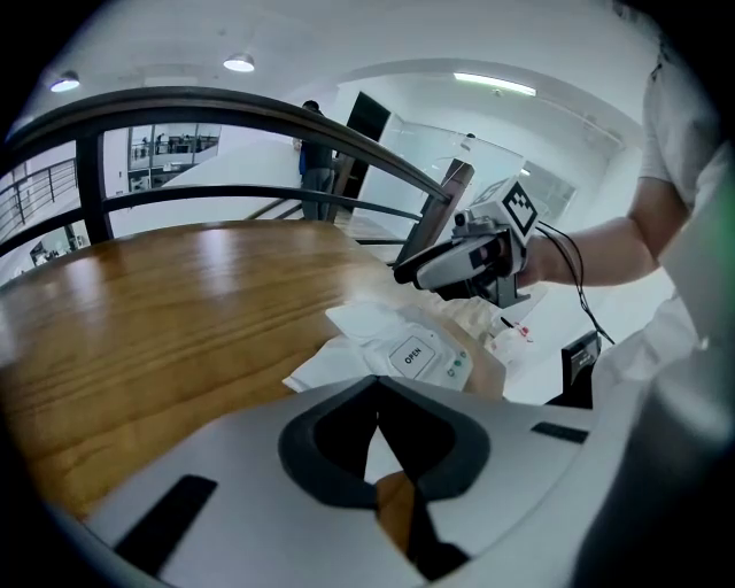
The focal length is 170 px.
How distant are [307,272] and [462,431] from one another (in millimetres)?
281

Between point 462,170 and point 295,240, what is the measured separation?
1300mm

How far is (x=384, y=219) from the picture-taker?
12.013 feet

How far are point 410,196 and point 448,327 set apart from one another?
3.460 metres

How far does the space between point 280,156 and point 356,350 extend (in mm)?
2123

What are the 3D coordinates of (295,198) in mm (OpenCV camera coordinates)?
(-233, -299, 481)

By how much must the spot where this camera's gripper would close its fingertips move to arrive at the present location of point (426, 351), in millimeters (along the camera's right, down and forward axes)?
(45, 2, 43)

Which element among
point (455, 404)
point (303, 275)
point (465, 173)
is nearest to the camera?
point (455, 404)

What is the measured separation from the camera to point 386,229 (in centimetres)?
369.1

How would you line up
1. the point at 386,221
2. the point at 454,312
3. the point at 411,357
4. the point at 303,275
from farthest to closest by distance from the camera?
1. the point at 386,221
2. the point at 454,312
3. the point at 303,275
4. the point at 411,357

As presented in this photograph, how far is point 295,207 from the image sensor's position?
1.874m

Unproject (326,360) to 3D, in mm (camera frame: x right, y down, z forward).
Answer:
(-37, 58, 141)

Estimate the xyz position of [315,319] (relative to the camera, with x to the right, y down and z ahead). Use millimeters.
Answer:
(-69, 34, 211)

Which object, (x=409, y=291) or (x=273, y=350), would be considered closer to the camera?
(x=273, y=350)

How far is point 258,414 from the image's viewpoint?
0.054 metres

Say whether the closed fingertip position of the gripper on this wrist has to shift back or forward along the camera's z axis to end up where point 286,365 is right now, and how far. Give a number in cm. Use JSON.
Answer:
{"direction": "forward", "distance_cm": 4.4}

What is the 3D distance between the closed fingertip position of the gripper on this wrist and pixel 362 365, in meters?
0.038

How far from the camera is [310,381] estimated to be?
0.122 meters

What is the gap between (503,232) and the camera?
0.527ft

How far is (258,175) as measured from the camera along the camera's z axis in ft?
4.525

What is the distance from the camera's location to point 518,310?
1843 millimetres

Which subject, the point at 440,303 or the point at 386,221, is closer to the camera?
the point at 440,303

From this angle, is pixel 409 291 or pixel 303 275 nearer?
pixel 303 275

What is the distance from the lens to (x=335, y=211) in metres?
2.188

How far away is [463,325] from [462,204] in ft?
7.086

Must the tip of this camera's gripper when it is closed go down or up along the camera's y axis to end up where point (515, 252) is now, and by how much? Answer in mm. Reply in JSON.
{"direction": "up", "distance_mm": 100}

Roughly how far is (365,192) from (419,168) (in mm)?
1266
